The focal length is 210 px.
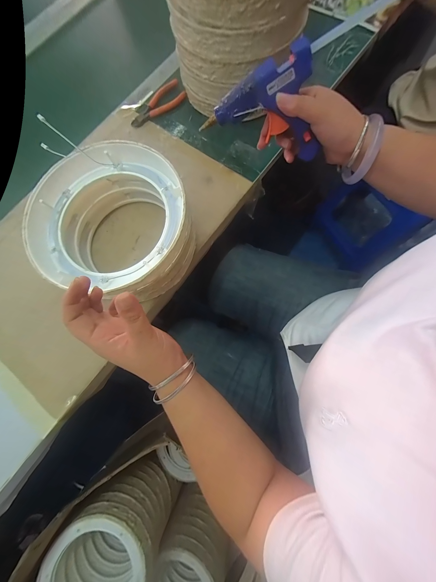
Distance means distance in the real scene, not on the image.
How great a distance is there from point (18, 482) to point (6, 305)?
0.872 ft

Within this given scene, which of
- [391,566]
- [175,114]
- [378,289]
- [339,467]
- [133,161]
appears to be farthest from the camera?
[175,114]

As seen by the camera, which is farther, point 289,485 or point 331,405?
point 289,485

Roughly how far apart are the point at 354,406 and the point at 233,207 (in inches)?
12.76

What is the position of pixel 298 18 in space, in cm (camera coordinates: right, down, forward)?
(11.5, -39.0, 30.3)

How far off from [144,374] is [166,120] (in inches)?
18.55

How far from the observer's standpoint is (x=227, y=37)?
292 mm

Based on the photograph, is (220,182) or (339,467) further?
(220,182)

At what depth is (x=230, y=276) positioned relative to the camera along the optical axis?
45.0 centimetres

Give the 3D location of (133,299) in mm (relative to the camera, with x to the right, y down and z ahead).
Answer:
(-66, 7, 167)

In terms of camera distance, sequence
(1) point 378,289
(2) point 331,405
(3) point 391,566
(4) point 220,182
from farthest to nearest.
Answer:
(4) point 220,182 → (1) point 378,289 → (2) point 331,405 → (3) point 391,566

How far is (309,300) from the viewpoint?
0.407 meters

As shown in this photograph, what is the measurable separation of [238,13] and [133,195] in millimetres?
274

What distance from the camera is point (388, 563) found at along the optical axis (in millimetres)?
110

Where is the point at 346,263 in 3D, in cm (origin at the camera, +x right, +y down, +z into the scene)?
(65.5, -14.0, 107.5)

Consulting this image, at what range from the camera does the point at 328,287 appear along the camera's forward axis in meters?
0.407

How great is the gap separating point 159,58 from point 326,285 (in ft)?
2.782

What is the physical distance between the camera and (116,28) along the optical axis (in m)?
0.577

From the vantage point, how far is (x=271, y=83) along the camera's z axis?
0.227m

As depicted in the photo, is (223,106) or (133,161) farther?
(133,161)

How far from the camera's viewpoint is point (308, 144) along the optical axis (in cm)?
26.0

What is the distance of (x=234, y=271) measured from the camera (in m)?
0.449
